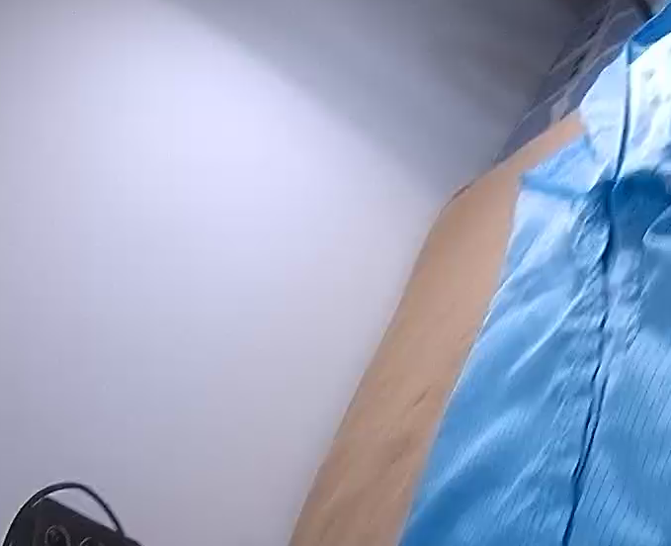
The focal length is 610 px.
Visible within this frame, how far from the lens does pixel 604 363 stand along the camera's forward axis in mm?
264

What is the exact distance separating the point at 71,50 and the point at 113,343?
0.394 m

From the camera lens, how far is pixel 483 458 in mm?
299

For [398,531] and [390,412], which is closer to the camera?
[398,531]

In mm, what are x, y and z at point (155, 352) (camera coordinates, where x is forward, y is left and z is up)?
(665, 205, -80)

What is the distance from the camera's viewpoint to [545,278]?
0.371 meters

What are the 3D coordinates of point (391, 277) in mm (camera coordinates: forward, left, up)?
(773, -71, -6)

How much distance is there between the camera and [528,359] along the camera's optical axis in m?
0.325

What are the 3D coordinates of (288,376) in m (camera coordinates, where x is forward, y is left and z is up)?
(0.703, 0.056, -0.118)

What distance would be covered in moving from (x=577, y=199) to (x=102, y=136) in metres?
0.564

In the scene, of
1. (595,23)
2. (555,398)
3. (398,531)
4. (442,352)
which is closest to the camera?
(555,398)

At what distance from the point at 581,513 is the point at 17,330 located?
61.8 centimetres

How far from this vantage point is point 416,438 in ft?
1.428

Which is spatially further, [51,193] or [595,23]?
[595,23]

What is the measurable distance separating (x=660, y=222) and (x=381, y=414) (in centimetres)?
32.7

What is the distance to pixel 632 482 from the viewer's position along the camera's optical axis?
201 millimetres

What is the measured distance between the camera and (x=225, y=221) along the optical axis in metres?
0.728

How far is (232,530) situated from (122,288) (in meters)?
0.300

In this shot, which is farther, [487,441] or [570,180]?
[570,180]

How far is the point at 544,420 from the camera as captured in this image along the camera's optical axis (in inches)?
10.86

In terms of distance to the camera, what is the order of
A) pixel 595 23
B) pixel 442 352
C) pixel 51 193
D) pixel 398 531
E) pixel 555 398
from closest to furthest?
1. pixel 555 398
2. pixel 398 531
3. pixel 442 352
4. pixel 51 193
5. pixel 595 23

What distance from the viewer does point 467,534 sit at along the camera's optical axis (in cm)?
27.2

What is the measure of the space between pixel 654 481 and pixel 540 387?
0.108 meters
